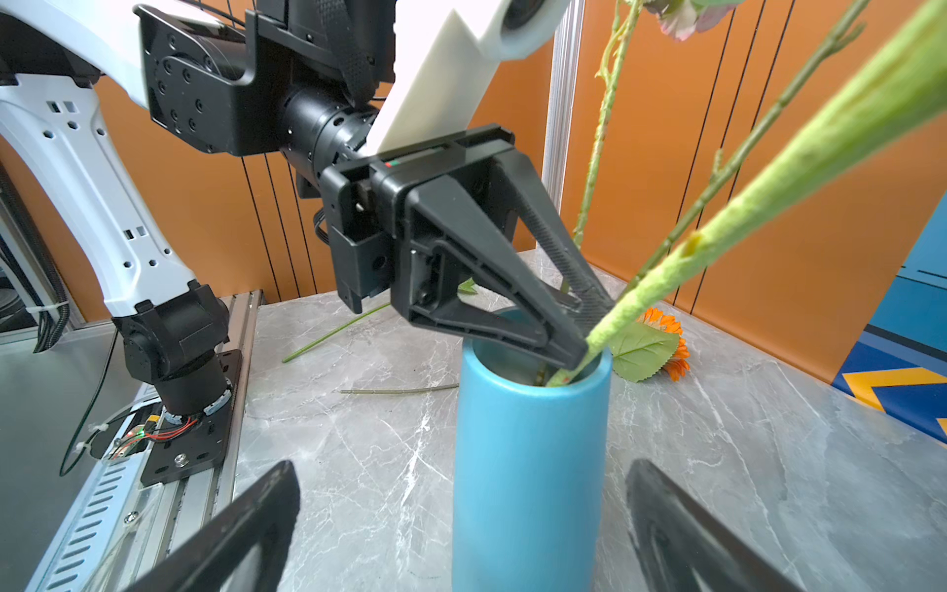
How far is it from the fingertips to the blue vase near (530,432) (millimeters)?
54

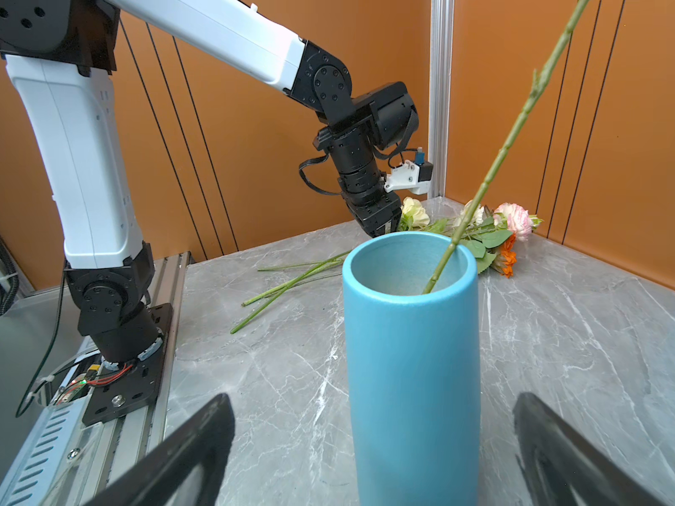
How far is it from the fingertips to the blue vase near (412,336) (millimeters)?
40

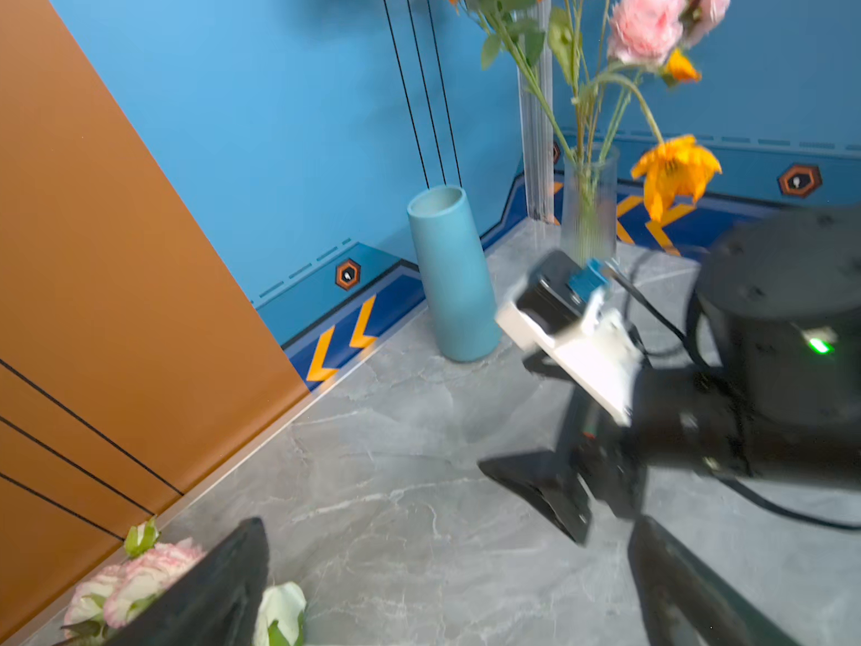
How far is it from the fingertips to the vase near (453,268) (millimeters)?
368

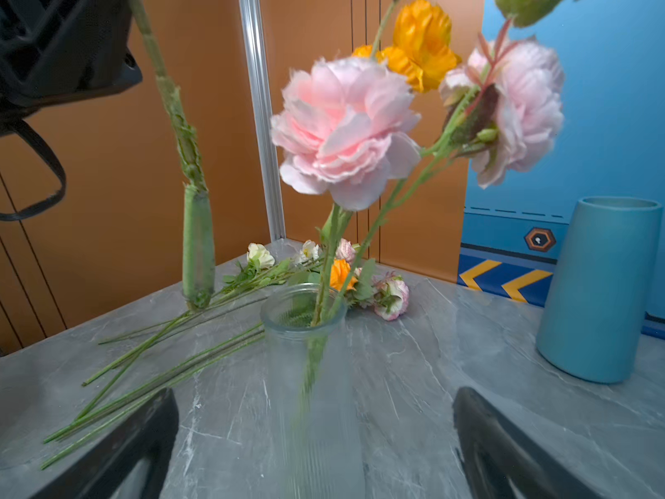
How far is it from the fingertips to the tall blue vase (millimeters)?
424

